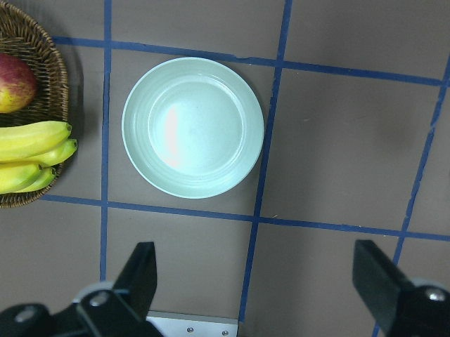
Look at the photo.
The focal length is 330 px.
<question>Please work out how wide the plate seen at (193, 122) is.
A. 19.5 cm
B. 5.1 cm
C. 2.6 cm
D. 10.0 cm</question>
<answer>A</answer>
